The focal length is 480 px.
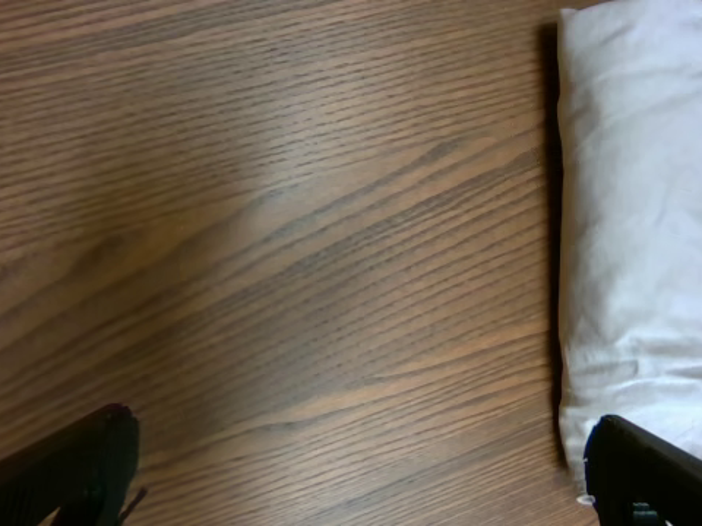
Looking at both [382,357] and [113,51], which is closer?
[113,51]

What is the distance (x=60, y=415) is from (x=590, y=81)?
335 millimetres

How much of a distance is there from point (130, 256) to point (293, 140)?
0.332 feet

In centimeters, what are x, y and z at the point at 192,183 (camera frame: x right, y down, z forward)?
(-8.0, -4.0, 24.3)

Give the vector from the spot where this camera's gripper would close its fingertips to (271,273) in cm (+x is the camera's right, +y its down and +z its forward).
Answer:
(-4.5, -2.8, 16.4)

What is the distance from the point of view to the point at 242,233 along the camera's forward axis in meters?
0.252

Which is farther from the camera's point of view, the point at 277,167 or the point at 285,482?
the point at 285,482

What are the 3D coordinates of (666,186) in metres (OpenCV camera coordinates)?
(0.185, -0.045, 0.271)

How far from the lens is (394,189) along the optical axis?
0.869 ft

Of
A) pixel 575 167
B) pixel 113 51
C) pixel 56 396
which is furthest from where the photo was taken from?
pixel 575 167

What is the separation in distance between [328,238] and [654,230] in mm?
193

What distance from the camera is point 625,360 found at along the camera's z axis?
28.5 cm

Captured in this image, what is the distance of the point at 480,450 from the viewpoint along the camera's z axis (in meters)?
0.306

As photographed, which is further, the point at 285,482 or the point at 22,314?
the point at 285,482

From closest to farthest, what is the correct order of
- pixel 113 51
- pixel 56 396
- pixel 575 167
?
pixel 113 51 < pixel 56 396 < pixel 575 167

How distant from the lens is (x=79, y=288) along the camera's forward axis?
9.46 inches

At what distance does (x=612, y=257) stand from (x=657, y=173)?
55mm

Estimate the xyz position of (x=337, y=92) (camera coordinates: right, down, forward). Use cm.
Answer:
(-0.7, -8.9, 25.0)

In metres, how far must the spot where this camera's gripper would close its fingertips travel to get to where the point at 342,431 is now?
0.200

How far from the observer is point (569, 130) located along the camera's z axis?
0.267 metres

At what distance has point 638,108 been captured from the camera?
0.855 ft

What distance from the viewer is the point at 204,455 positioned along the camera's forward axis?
0.268 metres

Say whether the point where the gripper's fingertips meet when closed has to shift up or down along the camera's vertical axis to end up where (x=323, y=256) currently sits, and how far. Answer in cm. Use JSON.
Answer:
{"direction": "up", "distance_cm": 3.8}

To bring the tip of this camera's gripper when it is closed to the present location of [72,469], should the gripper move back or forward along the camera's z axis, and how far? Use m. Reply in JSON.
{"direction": "back", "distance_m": 0.019}

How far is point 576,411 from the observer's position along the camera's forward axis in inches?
11.71

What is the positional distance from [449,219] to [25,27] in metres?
0.227

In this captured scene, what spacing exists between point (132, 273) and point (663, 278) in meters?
0.303
